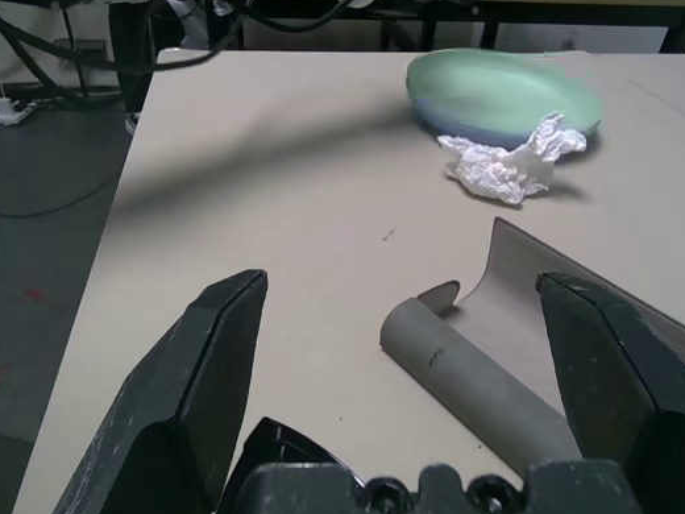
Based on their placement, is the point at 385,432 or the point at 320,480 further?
the point at 385,432

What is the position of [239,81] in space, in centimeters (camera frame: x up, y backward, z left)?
(18.8, -54.9, 11.0)

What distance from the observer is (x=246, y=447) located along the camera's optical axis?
0.653 feet

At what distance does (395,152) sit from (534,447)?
0.295 metres

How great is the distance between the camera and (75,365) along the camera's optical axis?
24.4 cm

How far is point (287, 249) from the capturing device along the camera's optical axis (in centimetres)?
32.8

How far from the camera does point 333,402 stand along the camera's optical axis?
24.0 cm

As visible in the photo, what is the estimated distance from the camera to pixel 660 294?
31.8 centimetres

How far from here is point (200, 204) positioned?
1.179 ft

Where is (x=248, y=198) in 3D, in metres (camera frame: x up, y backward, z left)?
(0.042, -0.370, 0.067)

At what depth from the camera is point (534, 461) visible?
0.672 ft

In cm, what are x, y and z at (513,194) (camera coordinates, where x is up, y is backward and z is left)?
(4.7, -38.7, -12.9)

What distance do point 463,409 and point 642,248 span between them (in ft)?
0.707

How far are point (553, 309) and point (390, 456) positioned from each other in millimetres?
131

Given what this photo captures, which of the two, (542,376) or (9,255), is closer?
(542,376)

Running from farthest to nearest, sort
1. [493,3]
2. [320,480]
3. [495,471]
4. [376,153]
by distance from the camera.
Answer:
[493,3] → [376,153] → [495,471] → [320,480]

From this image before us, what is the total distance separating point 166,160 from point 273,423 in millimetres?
267

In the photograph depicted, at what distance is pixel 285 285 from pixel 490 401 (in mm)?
134

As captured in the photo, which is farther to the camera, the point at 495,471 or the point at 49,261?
the point at 49,261

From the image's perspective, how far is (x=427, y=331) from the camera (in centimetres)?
24.7

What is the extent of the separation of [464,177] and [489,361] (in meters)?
0.198

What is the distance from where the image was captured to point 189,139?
17.05 inches

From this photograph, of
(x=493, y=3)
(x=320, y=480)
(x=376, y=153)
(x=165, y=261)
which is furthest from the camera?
(x=493, y=3)
